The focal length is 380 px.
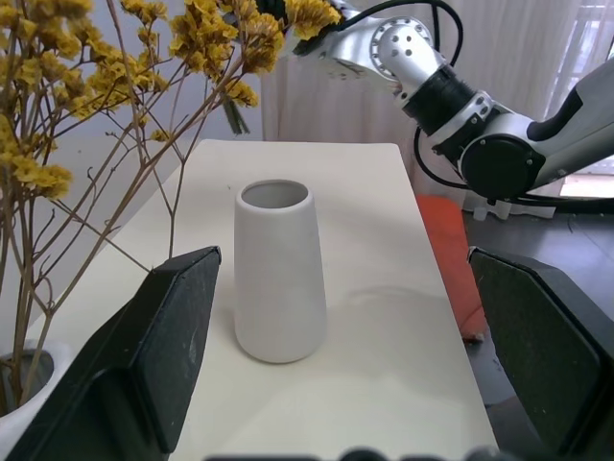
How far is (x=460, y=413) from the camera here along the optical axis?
279 millimetres

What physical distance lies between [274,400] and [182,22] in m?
0.26

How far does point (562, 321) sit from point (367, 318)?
302 millimetres

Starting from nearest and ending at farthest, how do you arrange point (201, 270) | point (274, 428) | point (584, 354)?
1. point (584, 354)
2. point (201, 270)
3. point (274, 428)

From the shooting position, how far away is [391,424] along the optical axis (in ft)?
0.89

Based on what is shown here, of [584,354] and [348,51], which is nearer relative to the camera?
[584,354]

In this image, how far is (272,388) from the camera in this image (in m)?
0.30

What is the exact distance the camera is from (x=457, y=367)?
1.027 feet

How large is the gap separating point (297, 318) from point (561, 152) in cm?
25.3

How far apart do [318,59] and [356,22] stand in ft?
0.15

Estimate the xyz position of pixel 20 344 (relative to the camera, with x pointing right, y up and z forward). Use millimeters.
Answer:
(-119, -47, 156)

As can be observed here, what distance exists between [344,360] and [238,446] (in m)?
0.11

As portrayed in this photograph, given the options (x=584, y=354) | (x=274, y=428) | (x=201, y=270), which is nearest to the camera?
(x=584, y=354)

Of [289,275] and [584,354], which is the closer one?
[584,354]

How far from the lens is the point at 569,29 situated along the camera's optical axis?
1.21 m

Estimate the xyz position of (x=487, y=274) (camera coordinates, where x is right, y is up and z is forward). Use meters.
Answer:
(0.045, -0.011, 0.093)

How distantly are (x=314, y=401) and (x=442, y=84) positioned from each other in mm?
291

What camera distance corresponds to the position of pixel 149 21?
0.609ft

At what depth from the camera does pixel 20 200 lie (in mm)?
158

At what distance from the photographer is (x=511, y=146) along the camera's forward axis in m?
0.32

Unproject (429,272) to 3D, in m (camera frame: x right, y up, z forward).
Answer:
(0.135, -0.044, 0.415)

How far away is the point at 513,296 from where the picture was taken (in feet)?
0.27

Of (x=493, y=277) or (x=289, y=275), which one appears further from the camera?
(x=289, y=275)
